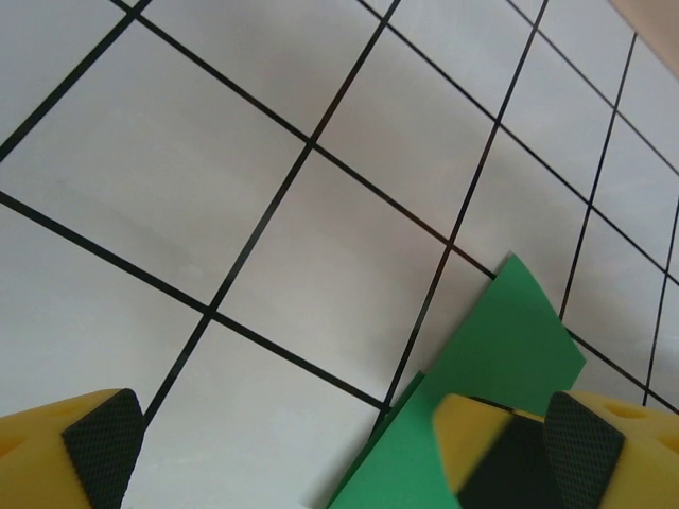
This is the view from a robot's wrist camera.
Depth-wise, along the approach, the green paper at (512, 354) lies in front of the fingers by 133 millimeters.
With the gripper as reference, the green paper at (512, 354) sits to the right.
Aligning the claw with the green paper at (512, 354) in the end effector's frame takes 104 millimeters to the right and 93 millimeters down.
